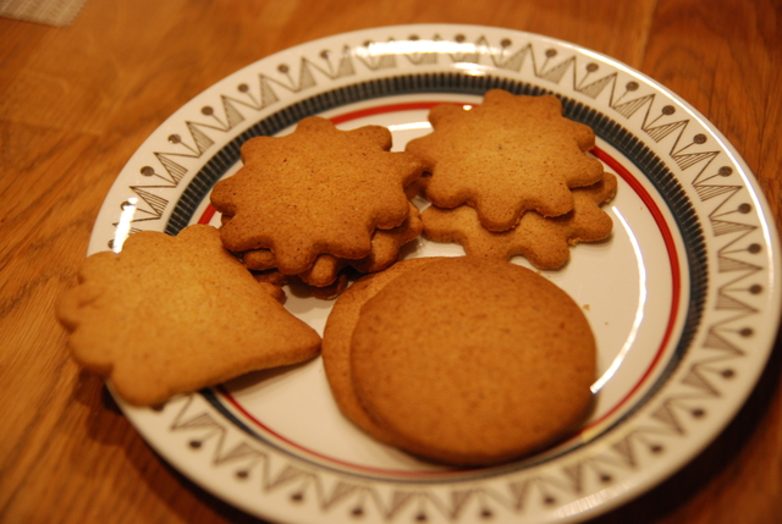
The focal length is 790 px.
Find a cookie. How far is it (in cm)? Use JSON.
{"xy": [176, 316], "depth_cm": 21.4}
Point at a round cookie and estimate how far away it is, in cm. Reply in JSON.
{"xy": [473, 362], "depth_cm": 20.4}
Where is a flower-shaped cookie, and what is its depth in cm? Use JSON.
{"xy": [314, 192], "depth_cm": 23.5}
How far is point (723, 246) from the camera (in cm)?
22.6
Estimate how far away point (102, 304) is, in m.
0.215
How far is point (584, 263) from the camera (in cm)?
24.4
